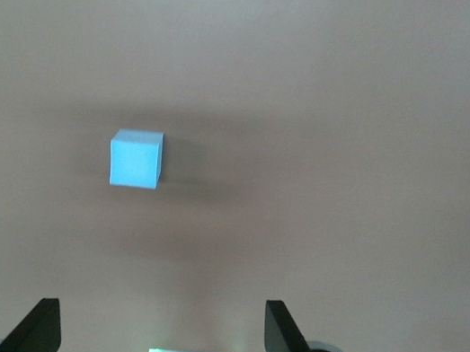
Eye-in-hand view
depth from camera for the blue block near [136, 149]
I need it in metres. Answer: 0.438 metres.
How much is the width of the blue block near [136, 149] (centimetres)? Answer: 6.4 centimetres.
